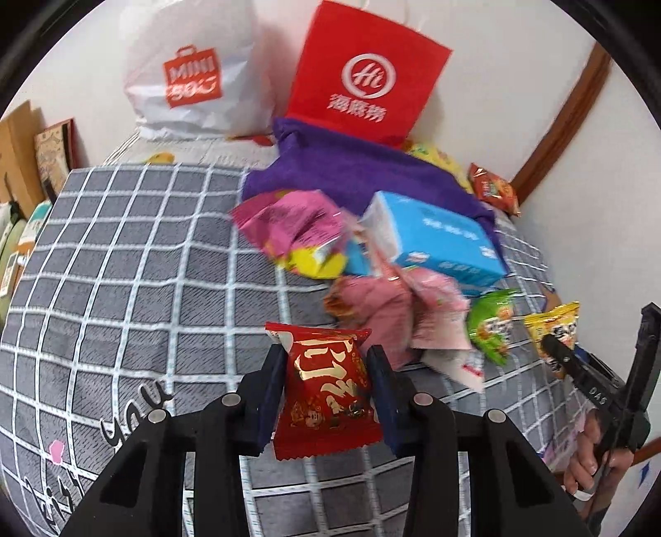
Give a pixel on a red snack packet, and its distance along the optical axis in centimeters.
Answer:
(326,393), 9.3 centimeters

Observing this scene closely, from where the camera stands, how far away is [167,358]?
14.5 cm

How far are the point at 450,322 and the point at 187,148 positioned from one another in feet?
1.34

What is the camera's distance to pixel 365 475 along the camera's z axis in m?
0.14

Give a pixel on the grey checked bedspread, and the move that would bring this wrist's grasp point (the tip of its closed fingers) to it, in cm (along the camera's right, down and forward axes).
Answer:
(124, 289), offset (-16.4, -3.3, 2.9)

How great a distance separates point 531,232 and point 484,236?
1.755 feet

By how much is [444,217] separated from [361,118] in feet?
0.84

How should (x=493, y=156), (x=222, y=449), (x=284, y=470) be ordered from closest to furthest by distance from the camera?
(x=222, y=449) < (x=284, y=470) < (x=493, y=156)

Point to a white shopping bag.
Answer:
(194, 79)

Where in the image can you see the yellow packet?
[553,326]

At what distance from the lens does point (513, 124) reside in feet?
1.42

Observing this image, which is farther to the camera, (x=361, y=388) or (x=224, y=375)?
(x=224, y=375)

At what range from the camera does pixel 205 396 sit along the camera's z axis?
5.43 inches

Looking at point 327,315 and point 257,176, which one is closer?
point 327,315

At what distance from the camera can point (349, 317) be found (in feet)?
0.55

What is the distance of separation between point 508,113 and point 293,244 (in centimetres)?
67.9

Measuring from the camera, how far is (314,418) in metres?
0.09

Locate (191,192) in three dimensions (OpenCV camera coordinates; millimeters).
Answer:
(-146, -104, 238)

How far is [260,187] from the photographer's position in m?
0.24

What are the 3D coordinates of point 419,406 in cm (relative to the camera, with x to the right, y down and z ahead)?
(3.0, 3.8, 7.0)

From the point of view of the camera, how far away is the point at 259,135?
0.37 metres
